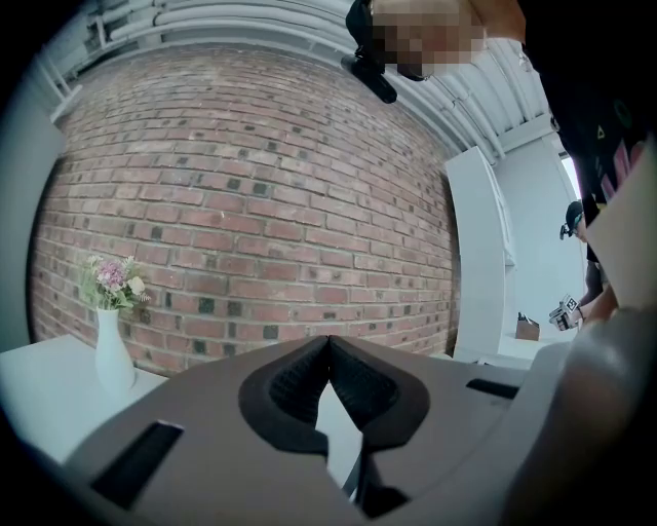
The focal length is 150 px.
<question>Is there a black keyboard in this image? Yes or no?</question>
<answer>No</answer>
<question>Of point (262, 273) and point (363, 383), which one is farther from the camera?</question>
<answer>Point (262, 273)</answer>
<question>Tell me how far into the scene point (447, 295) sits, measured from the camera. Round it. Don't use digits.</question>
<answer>Seventy-nine centimetres</answer>
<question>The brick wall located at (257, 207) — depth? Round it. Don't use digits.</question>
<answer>Forty-three centimetres</answer>
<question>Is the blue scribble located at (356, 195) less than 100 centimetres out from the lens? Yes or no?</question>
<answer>Blue scribble not found</answer>
